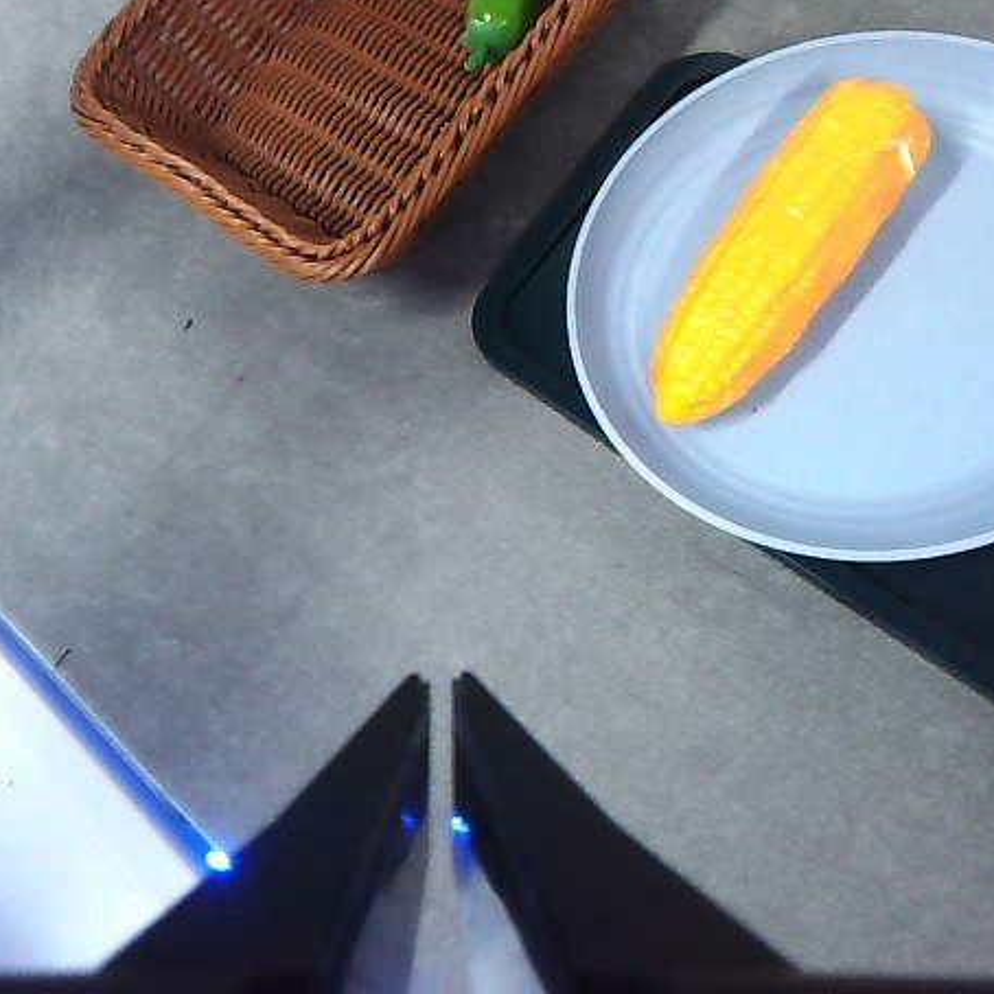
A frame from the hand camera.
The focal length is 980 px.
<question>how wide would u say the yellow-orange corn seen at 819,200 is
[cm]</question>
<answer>4.3 cm</answer>
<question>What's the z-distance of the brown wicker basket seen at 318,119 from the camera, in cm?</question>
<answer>46.0 cm</answer>
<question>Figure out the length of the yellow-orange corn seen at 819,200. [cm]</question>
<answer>13.4 cm</answer>
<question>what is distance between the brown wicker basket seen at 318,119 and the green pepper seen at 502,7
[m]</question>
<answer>0.102 m</answer>
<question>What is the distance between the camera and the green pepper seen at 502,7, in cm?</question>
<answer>40.7 cm</answer>
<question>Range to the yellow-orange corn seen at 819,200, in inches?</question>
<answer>12.9 in</answer>
